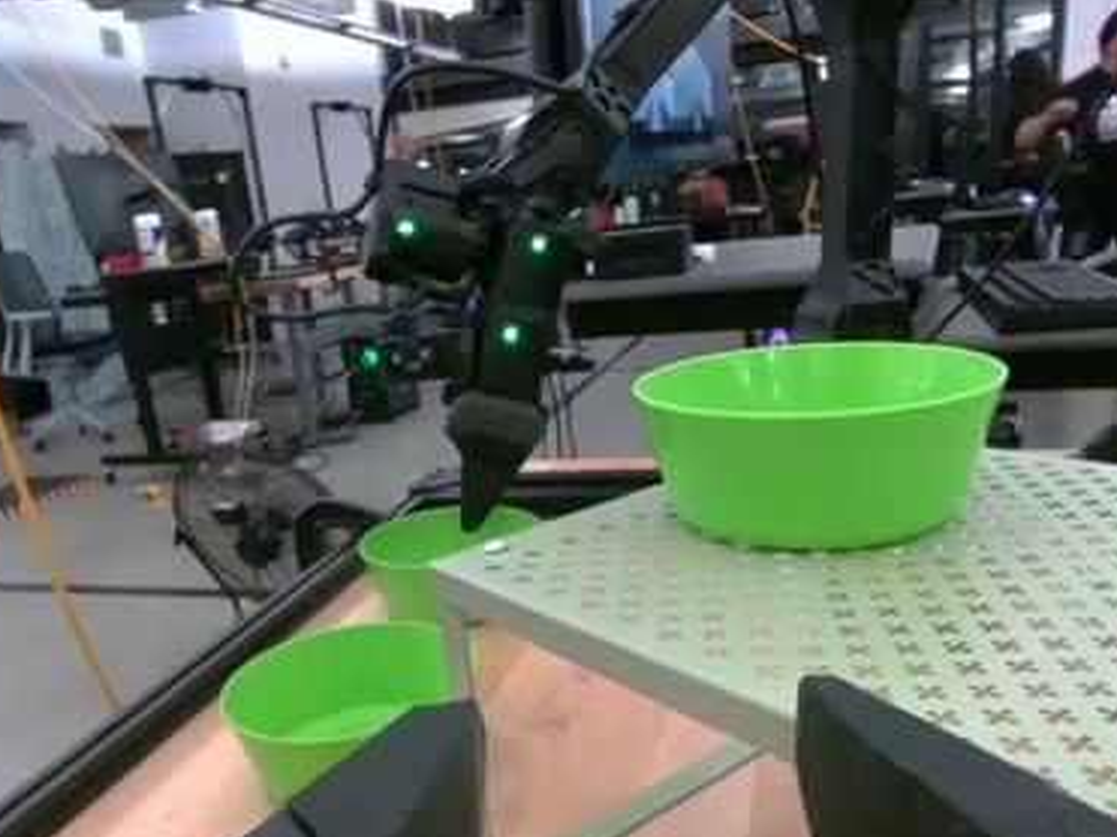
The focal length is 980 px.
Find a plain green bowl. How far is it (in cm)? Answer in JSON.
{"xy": [817, 438], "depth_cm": 27.9}
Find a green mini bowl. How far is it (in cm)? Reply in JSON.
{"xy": [416, 537], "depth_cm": 65.2}
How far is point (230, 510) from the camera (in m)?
2.521
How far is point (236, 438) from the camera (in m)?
4.148
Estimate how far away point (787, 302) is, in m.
1.053
